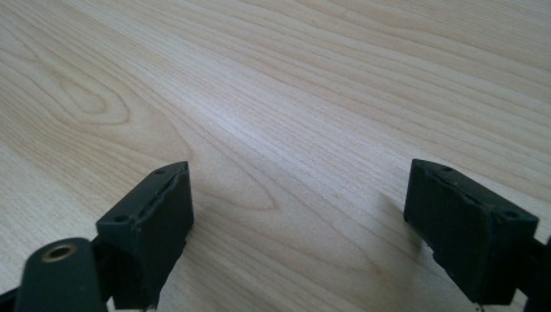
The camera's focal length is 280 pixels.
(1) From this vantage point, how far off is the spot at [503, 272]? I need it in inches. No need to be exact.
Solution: About 2 in.
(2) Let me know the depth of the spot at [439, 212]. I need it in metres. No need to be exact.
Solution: I'd say 0.07 m.
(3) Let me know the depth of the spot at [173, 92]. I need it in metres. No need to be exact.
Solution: It's about 0.13 m away.
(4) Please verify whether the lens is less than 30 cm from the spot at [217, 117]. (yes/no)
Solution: yes
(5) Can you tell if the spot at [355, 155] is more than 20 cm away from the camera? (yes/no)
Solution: no
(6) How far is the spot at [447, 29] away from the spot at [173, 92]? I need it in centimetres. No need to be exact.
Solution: Around 15 cm, point to point.
